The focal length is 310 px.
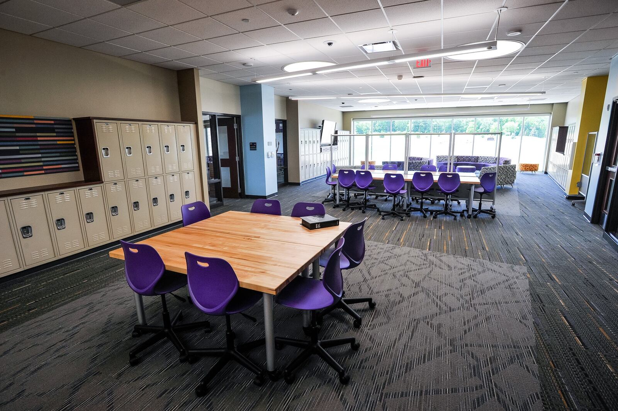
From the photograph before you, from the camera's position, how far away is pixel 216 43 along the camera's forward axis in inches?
172

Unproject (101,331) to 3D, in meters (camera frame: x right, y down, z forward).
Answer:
(-1.81, 1.10, 2.68)

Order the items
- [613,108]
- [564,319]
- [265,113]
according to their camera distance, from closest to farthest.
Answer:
[564,319] < [613,108] < [265,113]

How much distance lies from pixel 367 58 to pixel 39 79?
4.78 meters

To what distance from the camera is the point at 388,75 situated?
21.4 feet

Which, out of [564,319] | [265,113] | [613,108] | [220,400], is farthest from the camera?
[265,113]

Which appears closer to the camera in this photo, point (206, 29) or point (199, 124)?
point (206, 29)

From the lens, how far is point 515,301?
305 centimetres

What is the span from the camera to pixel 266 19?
351 cm

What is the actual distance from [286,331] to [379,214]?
173 inches

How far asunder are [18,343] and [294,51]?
4.72 meters

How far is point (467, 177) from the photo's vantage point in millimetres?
6730

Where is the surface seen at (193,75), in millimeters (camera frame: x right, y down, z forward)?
(-2246, -2543, 5992)

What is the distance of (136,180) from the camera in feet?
16.4

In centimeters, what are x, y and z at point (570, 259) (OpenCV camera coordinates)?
(341, 71, 401)

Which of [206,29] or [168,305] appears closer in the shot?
[168,305]

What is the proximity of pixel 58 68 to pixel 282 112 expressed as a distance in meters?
6.53

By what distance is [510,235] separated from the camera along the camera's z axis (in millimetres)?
5051

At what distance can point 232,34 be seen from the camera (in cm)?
398

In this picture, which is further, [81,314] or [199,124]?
[199,124]

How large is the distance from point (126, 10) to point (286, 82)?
444cm

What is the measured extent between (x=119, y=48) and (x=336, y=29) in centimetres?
324

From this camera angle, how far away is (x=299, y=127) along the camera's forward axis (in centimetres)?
1021
